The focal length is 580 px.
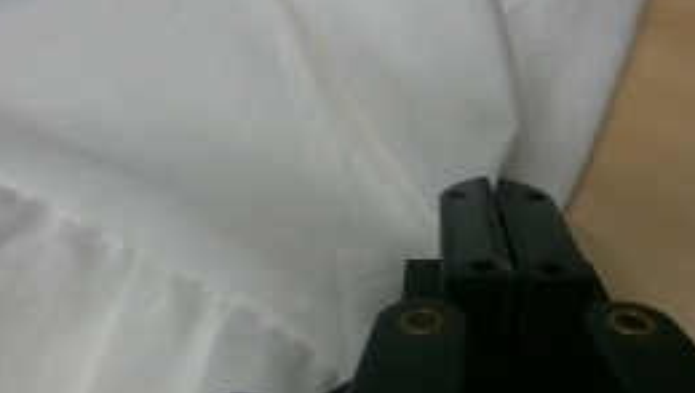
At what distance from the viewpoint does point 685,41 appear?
12.8 centimetres

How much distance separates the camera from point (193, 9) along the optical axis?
15.8 centimetres

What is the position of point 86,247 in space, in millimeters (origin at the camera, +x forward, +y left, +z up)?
(127, 52, -10)

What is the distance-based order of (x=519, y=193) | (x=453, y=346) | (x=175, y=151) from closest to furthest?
(x=453, y=346), (x=519, y=193), (x=175, y=151)

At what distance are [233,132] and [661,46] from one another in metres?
0.100

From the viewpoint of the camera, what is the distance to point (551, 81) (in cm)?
11.8

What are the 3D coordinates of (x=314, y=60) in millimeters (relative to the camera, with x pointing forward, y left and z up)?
(135, 7, 31)

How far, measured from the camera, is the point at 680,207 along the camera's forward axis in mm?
111

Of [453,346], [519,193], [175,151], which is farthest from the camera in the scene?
[175,151]

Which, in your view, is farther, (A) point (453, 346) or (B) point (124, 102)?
(B) point (124, 102)

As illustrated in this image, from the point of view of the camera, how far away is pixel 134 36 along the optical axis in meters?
0.159

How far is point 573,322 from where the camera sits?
0.233 feet

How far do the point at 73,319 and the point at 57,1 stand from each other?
100 mm

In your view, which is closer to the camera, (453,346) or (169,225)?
(453,346)

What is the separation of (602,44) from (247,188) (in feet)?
0.266

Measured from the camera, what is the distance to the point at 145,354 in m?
0.108

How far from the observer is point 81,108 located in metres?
0.149

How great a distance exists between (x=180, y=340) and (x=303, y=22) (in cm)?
7.7

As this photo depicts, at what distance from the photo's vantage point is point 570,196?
0.335 feet

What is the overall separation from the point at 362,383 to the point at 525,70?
8.5cm

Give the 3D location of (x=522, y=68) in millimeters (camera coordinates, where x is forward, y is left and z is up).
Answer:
(122, -38, 28)

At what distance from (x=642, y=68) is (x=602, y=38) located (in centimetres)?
1.1

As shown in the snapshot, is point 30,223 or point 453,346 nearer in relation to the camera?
point 453,346
